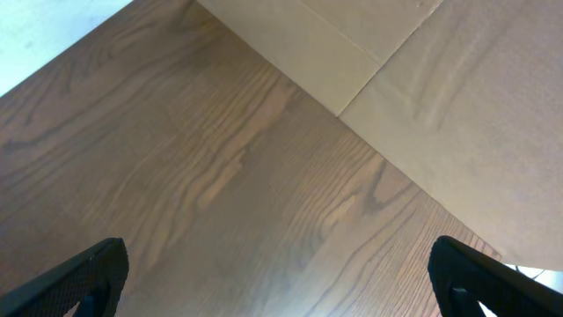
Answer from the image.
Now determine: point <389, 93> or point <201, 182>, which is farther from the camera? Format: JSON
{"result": "point <201, 182>"}
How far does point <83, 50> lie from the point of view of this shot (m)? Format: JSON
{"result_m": 0.483}
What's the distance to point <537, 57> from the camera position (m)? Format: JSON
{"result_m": 0.229}
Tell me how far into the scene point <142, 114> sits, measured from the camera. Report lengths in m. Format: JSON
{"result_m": 0.471}
